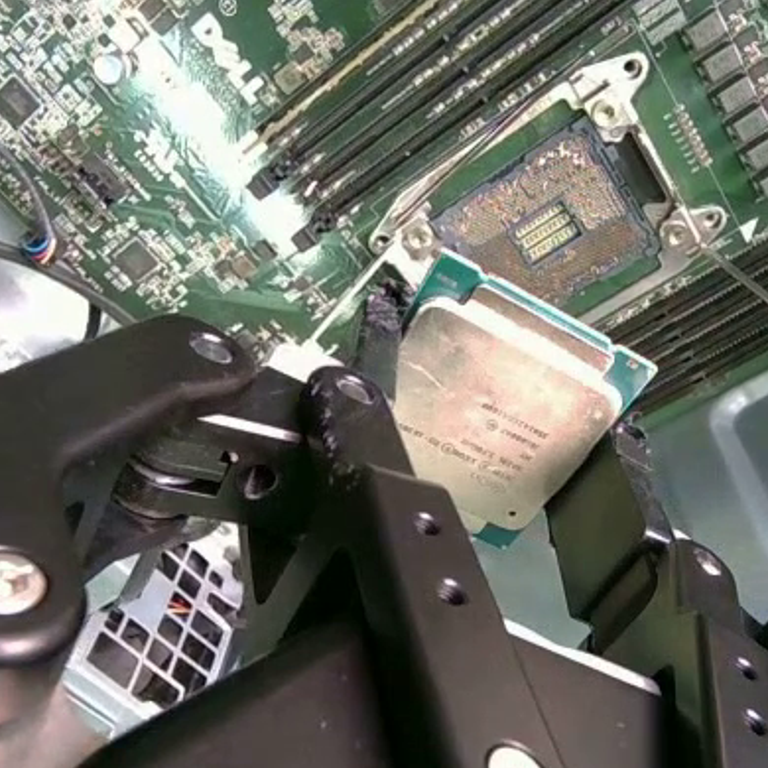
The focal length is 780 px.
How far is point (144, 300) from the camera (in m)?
0.279
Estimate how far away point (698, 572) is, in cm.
11.8
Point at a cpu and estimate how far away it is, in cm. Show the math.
Location: (511, 416)
Edges: (398, 355), (584, 459)
Size in pixels = sqrt((584 - 398)^2 + (459 - 355)^2) = 213 px
Actual size ≈ 4.1 cm
Distance = focal length * actual size / size in pixels = 780 * 4.1 / 213 = 15.0 cm
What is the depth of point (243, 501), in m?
0.112
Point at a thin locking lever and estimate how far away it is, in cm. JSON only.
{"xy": [757, 294], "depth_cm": 26.8}
